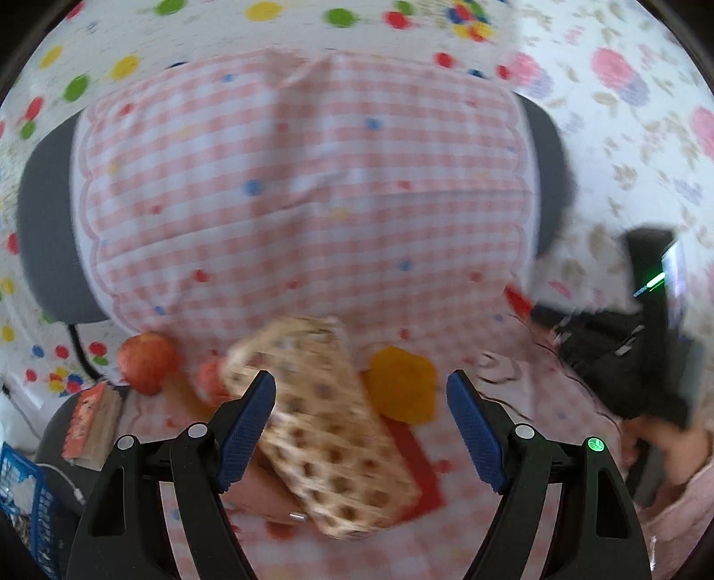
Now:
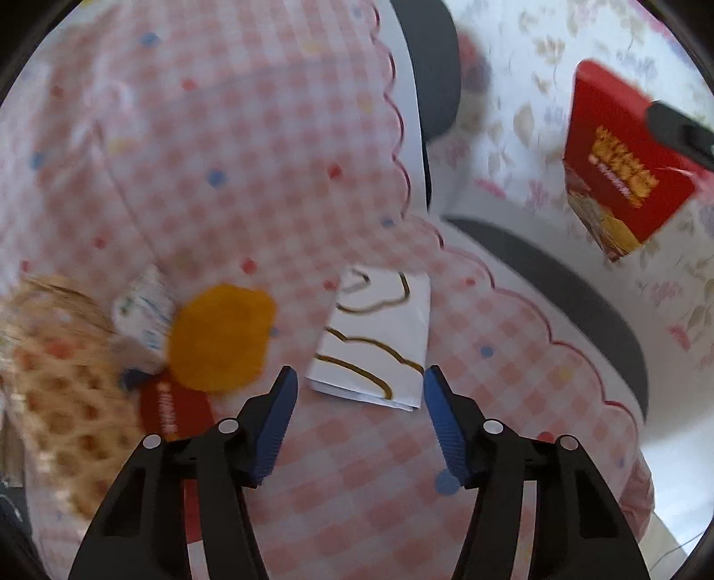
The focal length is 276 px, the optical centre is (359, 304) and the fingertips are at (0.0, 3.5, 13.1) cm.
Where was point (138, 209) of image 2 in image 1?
[335, 270]
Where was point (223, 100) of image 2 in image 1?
[424, 206]
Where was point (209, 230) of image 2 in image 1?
[383, 301]
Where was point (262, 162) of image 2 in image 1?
[435, 260]
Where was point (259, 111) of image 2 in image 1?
[443, 221]
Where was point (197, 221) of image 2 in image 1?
[377, 292]
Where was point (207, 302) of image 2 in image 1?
[386, 356]
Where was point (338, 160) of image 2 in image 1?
[481, 269]
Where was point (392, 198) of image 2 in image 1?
[505, 301]
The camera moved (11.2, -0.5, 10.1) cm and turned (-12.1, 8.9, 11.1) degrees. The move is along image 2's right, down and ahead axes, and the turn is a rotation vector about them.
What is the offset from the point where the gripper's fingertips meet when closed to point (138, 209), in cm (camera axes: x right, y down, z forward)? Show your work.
Same point in image 1: (335, 270)
Lens distortion: too large to triangulate
Depth by eye ≈ 16.9 cm
Right of the camera ≈ -19.1 cm
Down from the camera ≈ -8.1 cm
From the fingertips = (right, down, depth) - fingertips = (-19.1, -8.1, 16.9) - (0.0, 3.5, 13.1) = (-19.1, -11.6, 3.8) cm
Between the fingers? no
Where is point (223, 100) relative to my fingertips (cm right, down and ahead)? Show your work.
Same point in image 1: (424, 206)
Lens distortion: too large to triangulate
Depth by eye ≈ 15.7 cm
Right of the camera ≈ -11.0 cm
Down from the camera ≈ -16.6 cm
From the fingertips = (right, down, depth) - fingertips = (-11.0, -16.6, 15.7) - (0.0, 3.5, 13.1) = (-11.0, -20.1, 2.6) cm
Between the fingers? no
